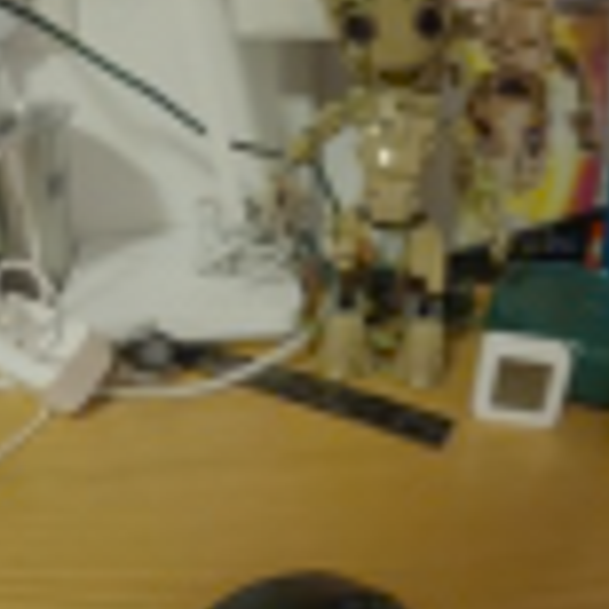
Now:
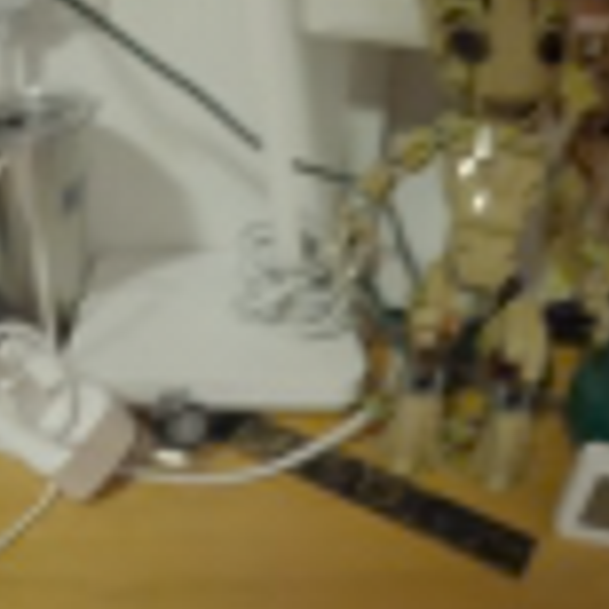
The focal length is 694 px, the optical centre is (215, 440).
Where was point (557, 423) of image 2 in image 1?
[479, 339]
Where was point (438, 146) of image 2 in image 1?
[347, 113]
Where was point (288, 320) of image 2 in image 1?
[239, 271]
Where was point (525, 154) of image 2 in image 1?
[419, 112]
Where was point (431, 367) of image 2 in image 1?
[351, 289]
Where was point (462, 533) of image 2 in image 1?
[389, 418]
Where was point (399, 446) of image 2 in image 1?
[332, 357]
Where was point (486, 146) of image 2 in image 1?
[388, 110]
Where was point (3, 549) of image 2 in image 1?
[9, 454]
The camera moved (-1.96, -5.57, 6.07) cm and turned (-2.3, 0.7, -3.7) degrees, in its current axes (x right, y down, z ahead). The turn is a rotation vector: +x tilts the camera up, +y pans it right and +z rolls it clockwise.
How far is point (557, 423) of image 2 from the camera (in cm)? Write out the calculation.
Same point in image 1: (479, 339)
Lens distortion: too large to triangulate
Estimated depth ≈ 32.2 cm
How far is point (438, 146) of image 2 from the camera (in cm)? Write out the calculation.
Same point in image 1: (347, 113)
Lens distortion: too large to triangulate
Estimated depth ≈ 28.0 cm
